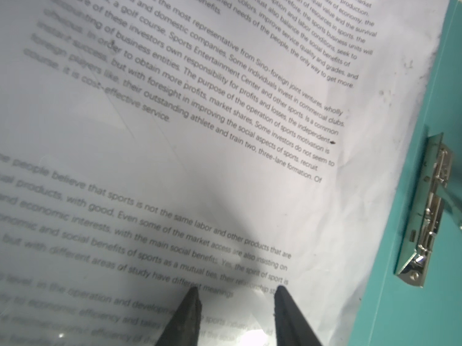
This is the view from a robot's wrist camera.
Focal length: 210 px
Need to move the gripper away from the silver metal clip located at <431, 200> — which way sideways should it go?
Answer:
left
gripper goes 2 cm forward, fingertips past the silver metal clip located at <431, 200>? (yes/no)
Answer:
no
